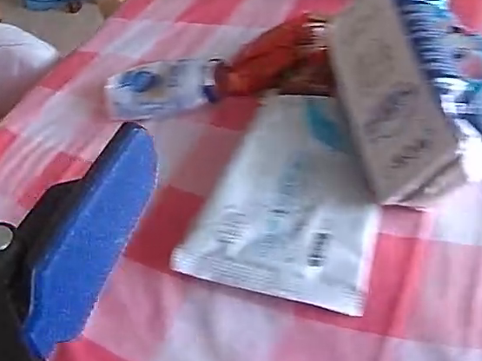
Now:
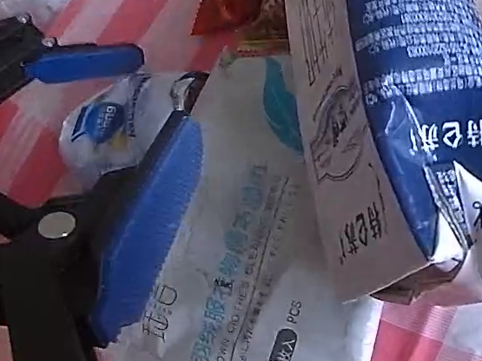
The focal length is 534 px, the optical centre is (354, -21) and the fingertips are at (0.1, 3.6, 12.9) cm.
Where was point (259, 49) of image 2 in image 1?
[296, 94]
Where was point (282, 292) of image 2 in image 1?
[318, 215]
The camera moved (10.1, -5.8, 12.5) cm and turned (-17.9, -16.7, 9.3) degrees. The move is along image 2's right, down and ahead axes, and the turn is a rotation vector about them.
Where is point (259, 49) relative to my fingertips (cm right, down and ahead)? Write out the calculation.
Same point in image 1: (296, 94)
Lens distortion: small
With the camera's turn undone = (296, 94) rotated by (17.9, 16.7, -9.3) degrees = (459, -80)
Shift in x = 459 − 259 = 200 px
Pixels from centre = 459 − 354 = 105 px
Depth = (focal length × move right − pixels from centre × move ahead) / shift = (534 × 10.1 − 105 × 12.5) / 200 = (5393.4 − 1312.5) / 200 = 4080.9 / 200 = 20.4 cm
Right of the camera = (x − centre x) × depth / focal length = (259 − 354) × 20.4 / 534 = -3.6 cm
Down from the camera = (y − centre y) × depth / focal length = (49 − (-21)) × 20.4 / 534 = 2.7 cm
From the fingertips = (right, down, depth) − fingertips = (-3.6, 2.7, 20.4) − (0.1, 3.6, 12.9) = (-3.7, -0.9, 7.5) cm
Would closing now pinch that exact spot? no
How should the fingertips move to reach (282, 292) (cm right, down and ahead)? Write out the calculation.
Same point in image 1: (318, 215)
Lens distortion: noticeable, but triangulation still works here
With the camera's turn undone = (318, 215) rotated by (17.9, 16.7, -9.3) degrees = (497, 28)
Shift in y = 28 − 292 = -264 px
Pixels from centre = 28 − (-21) = 49 px
Depth = (focal length × move down − pixels from centre × move ahead) / shift = (534 × (-5.8) − 49 × 12.5) / (-264) = (-3097.2 − 612.5) / (-264) = -3709.7 / (-264) = 14.1 cm
Right of the camera ≈ -2.2 cm
Down from the camera ≈ 9.5 cm
From the fingertips = (right, down, depth) − fingertips = (-2.2, 9.5, 14.1) − (0.1, 3.6, 12.9) = (-2.3, 5.9, 1.2) cm
Would closing now pinch that exact spot? no
